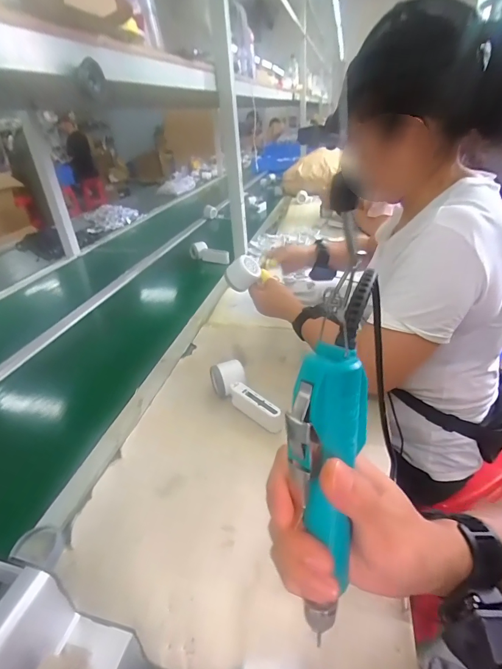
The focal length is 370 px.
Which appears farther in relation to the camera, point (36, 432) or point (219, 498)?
point (36, 432)

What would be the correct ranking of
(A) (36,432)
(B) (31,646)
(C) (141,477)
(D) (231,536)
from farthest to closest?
(A) (36,432) > (C) (141,477) > (D) (231,536) > (B) (31,646)

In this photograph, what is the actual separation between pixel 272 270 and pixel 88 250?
0.855 metres

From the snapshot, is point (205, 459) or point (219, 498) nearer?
point (219, 498)

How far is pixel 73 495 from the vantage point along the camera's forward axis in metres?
0.493

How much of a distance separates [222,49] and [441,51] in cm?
73.1

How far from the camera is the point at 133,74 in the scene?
928 mm

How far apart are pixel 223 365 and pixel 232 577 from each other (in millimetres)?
317

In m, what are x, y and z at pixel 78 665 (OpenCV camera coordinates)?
(-0.131, 0.251, 0.279)

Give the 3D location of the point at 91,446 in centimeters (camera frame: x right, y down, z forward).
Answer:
(-80.4, 56.2, 184.7)

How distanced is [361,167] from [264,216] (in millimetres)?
1275

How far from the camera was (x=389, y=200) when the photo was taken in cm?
68.9

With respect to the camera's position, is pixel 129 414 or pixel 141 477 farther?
pixel 129 414

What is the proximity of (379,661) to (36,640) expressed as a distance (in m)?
0.288

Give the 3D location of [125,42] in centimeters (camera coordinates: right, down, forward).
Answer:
(-20.1, -46.6, 58.7)

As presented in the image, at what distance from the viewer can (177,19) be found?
0.999 m

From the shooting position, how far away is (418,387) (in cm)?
65.1

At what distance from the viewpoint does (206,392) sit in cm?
65.1

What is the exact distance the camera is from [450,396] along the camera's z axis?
63.6 cm

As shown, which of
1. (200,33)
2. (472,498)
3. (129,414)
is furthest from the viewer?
(200,33)

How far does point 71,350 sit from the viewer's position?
5.573 feet

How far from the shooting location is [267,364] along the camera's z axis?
70.9 cm

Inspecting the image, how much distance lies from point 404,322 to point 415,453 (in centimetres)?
28.9
